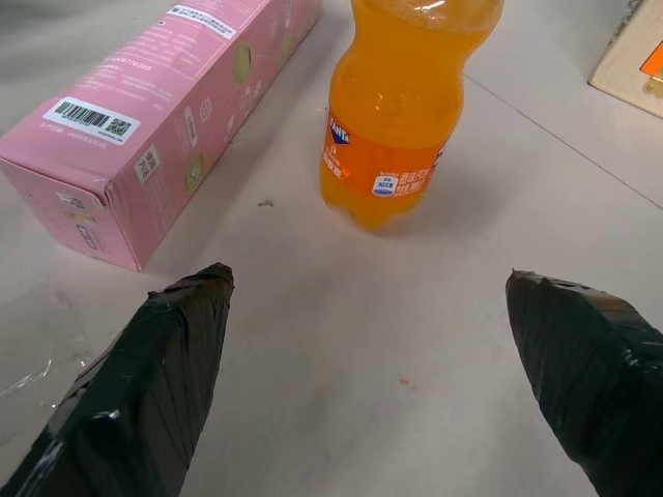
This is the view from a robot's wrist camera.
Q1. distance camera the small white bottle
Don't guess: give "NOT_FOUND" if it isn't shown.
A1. NOT_FOUND

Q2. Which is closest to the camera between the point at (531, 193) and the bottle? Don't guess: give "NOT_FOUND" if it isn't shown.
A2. The bottle

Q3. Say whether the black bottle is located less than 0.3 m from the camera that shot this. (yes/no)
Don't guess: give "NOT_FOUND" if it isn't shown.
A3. NOT_FOUND

